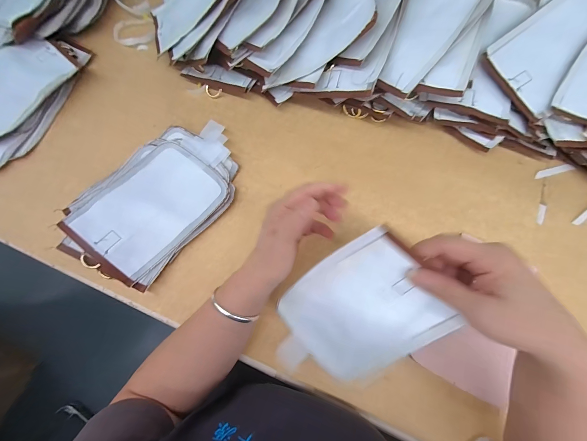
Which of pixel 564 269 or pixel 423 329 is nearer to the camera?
pixel 423 329

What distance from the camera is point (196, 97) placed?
425 millimetres

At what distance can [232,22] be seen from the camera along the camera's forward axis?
36.4cm

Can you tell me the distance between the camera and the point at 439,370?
331 mm

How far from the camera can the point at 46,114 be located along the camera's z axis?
16.35 inches

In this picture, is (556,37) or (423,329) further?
(556,37)

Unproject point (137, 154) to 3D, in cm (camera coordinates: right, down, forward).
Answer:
(-22.7, -9.6, 38.0)

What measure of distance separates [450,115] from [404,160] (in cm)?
8.7

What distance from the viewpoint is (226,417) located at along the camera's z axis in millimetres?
248

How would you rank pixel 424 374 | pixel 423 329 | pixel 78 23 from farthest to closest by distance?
pixel 78 23
pixel 424 374
pixel 423 329

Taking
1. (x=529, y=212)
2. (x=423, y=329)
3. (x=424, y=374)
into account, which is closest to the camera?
(x=423, y=329)

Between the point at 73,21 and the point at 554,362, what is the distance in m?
0.742

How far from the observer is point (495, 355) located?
304 mm

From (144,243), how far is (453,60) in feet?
1.549

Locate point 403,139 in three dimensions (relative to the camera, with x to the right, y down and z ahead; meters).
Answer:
(0.166, -0.122, 0.397)

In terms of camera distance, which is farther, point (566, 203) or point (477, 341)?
point (566, 203)

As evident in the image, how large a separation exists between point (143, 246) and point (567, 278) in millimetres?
558

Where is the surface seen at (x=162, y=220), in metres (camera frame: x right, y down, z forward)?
(-0.177, 0.001, 0.354)

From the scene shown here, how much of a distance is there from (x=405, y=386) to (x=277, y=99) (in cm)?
42.0

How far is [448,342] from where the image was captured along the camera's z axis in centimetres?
33.7

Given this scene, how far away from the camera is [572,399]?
0.608 ft

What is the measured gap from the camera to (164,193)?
364mm

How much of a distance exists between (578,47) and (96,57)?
716 millimetres
